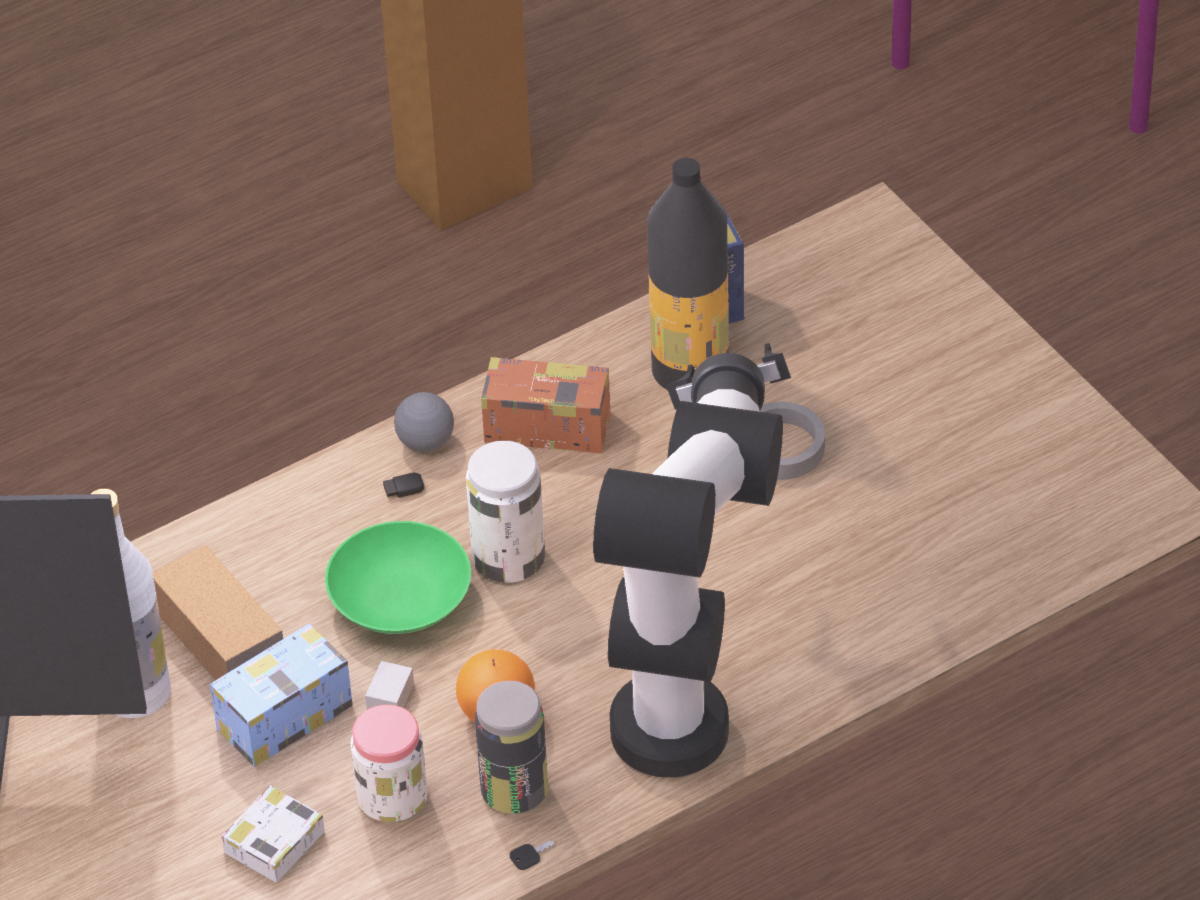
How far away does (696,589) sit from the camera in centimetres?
420.4

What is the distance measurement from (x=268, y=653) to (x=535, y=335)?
5.501 ft

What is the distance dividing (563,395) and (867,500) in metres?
0.355

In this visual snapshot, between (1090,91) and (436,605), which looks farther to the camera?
(1090,91)

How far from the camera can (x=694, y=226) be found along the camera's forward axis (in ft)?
14.982

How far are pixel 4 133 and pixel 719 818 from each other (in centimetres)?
169.5

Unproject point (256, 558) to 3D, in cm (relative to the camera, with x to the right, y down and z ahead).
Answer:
(-37.5, 11.9, 459.5)

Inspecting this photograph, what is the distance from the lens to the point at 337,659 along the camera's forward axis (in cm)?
439.5

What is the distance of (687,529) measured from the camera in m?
4.059

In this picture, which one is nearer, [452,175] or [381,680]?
[381,680]

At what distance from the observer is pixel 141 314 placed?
607.0cm

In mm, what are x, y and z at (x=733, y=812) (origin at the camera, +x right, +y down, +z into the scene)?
(172, 467, 5419)

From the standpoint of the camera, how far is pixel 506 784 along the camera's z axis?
14.115ft

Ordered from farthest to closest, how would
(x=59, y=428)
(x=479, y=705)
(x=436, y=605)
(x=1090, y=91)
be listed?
1. (x=1090, y=91)
2. (x=59, y=428)
3. (x=436, y=605)
4. (x=479, y=705)

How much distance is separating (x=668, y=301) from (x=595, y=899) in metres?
1.009

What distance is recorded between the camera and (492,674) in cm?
437.4

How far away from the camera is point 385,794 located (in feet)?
14.110
